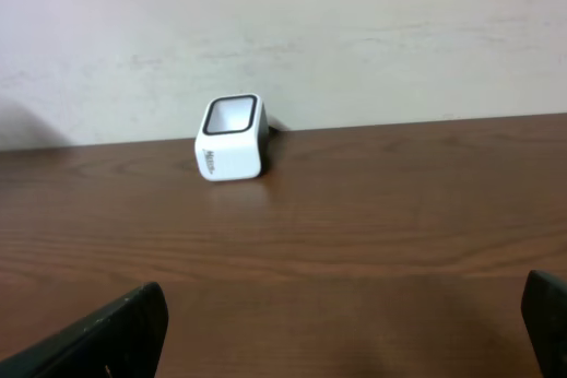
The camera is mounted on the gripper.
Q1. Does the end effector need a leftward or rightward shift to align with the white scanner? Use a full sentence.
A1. Measured against the claw, the white scanner lies left.

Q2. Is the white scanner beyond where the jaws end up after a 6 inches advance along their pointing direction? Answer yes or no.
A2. Yes.

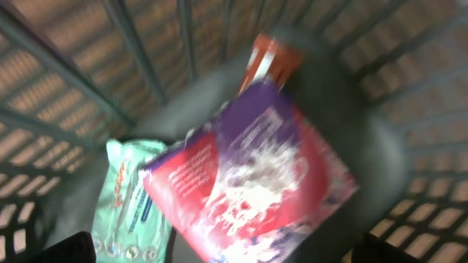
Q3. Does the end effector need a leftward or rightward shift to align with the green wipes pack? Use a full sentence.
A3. Measured against the claw, the green wipes pack lies left.

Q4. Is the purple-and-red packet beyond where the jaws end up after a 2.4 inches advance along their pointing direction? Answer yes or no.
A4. Yes.

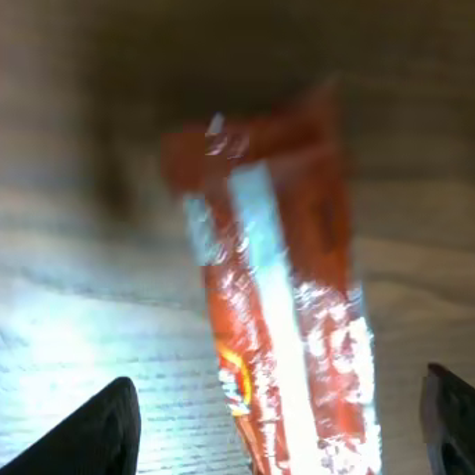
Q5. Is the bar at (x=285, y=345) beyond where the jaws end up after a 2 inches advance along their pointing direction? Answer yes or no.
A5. No.

